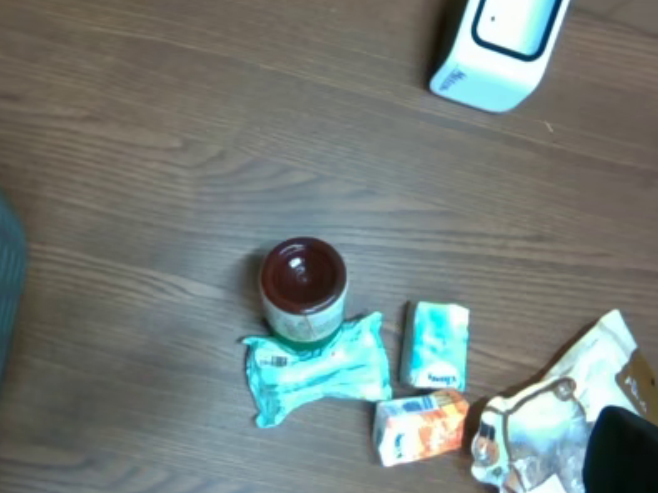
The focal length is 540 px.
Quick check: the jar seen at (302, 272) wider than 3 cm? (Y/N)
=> Y.
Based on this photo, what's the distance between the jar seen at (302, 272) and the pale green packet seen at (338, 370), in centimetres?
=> 10.4 cm.
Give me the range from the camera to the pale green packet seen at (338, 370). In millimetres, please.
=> 455 mm.
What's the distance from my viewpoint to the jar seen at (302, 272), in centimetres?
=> 40.4 cm.
